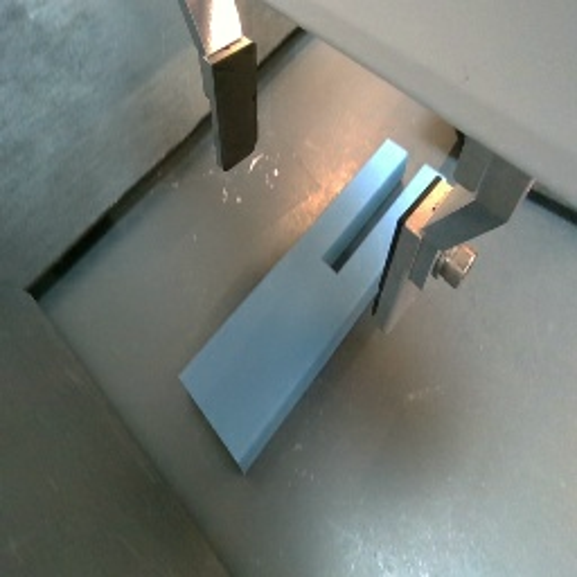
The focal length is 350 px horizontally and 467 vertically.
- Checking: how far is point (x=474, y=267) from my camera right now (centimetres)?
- 18.0 centimetres
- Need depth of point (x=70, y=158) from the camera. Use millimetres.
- 190 millimetres
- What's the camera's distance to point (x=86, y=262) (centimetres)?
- 19.6 centimetres
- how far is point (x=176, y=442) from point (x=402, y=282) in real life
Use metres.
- 0.105 metres
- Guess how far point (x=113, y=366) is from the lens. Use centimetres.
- 16.8 centimetres
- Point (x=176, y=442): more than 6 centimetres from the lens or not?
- Yes
